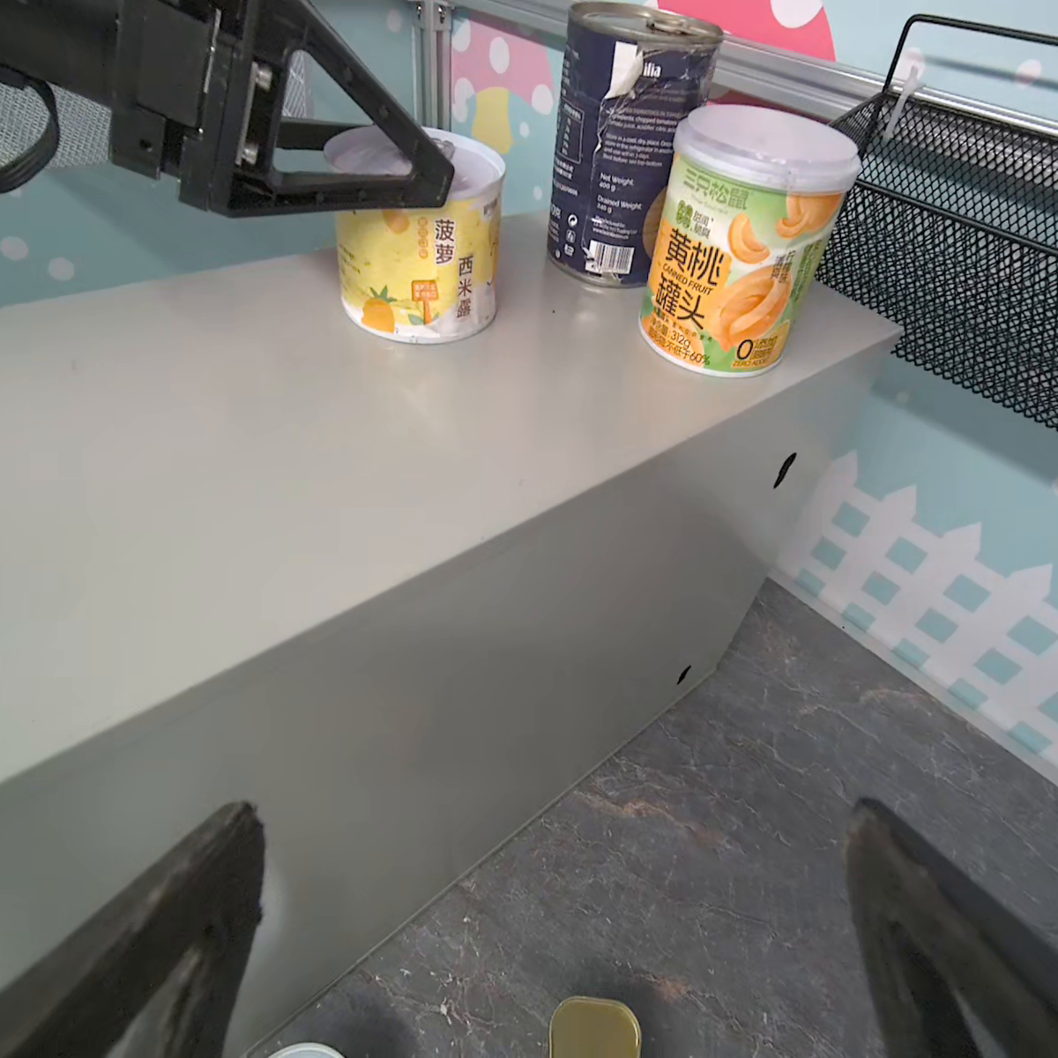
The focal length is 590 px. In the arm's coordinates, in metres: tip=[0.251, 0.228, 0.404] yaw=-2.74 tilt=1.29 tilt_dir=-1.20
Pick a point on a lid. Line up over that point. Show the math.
Lid: pixel (769, 148)
Where the gripper would land: (517, 929)
Error right in the picture: about 0.080 m
Error up in the picture: about 0.219 m
Picture right, in the arm's axes = (cos(yaw), sin(yaw)) = (cos(-2.74), sin(-2.74)) = (-0.920, -0.391)
Picture up, in the arm's axes = (-sin(yaw), cos(yaw)) = (0.391, -0.920)
Move = error right * picture right + error up * picture up = 0.080 * (-0.920, -0.391) + 0.219 * (0.391, -0.920) = (0.012, -0.233) m
Goal = tip + move = (0.251, 0.228) + (0.012, -0.233) = (0.263, -0.005) m
Distance to move = sqrt(0.012^2 + (-0.233)^2) = 0.233 m
Already lined up (within 0.02 m)? 0.233 >= 0.02, so no
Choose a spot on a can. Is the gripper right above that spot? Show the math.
Can: pixel (639, 53)
Where the gripper would land: (517, 929)
Error right in the picture: about 0.032 m
Error up in the picture: about 0.277 m
Picture right, in the arm's axes = (cos(yaw), sin(yaw)) = (cos(-2.74), sin(-2.74)) = (-0.920, -0.391)
Picture up, in the arm's axes = (-sin(yaw), cos(yaw)) = (0.391, -0.920)
Move = error right * picture right + error up * picture up = 0.032 * (-0.920, -0.391) + 0.277 * (0.391, -0.920) = (0.079, -0.267) m
Goal = tip + move = (0.251, 0.228) + (0.079, -0.267) = (0.330, -0.039) m
Distance to move = sqrt(0.079^2 + (-0.267)^2) = 0.278 m
Lined up (within 0.02 m)? 0.278 >= 0.02, so no
